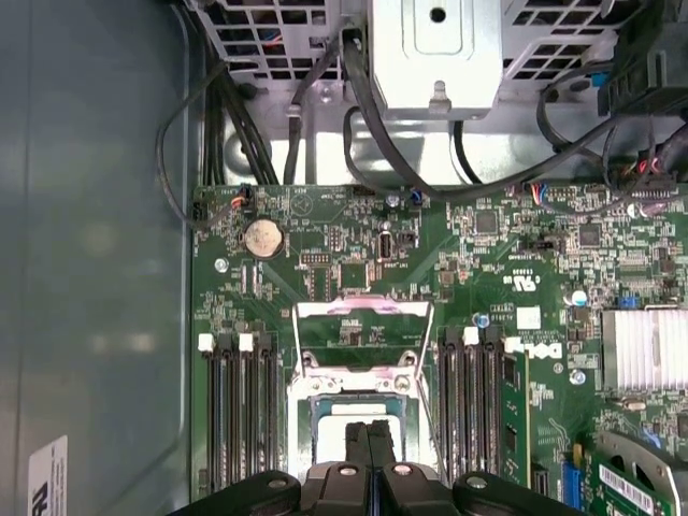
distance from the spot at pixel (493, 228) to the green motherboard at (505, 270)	24 mm
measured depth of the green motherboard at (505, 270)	238 mm
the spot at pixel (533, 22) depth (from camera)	193 mm
